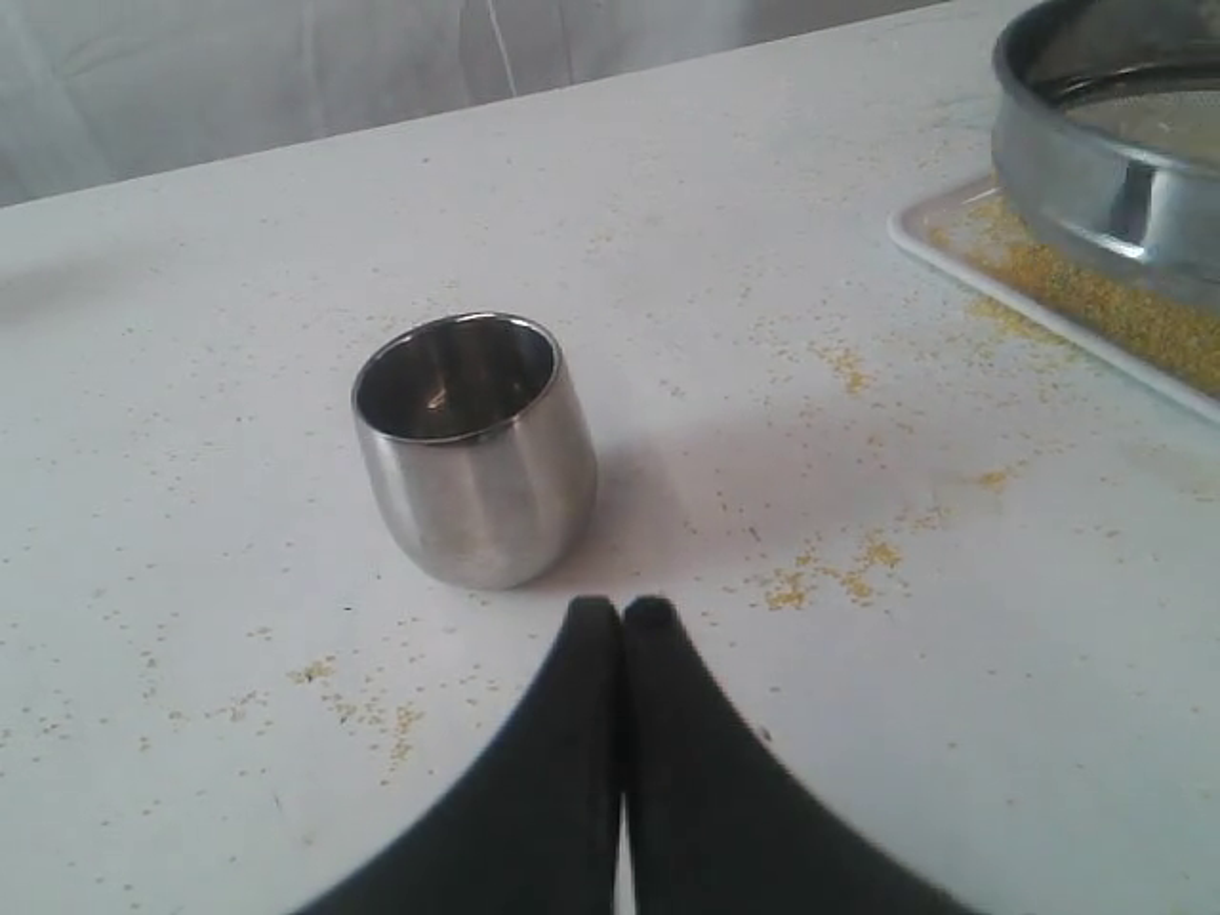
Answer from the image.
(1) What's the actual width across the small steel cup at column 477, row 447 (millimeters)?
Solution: 69 millimeters
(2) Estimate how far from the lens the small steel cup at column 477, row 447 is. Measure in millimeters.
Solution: 269 millimeters
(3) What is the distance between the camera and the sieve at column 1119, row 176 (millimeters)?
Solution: 320 millimeters
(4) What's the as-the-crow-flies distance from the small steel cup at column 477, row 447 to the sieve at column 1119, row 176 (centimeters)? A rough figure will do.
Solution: 23 centimeters
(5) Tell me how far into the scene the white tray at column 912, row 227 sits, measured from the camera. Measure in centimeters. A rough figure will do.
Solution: 46 centimeters
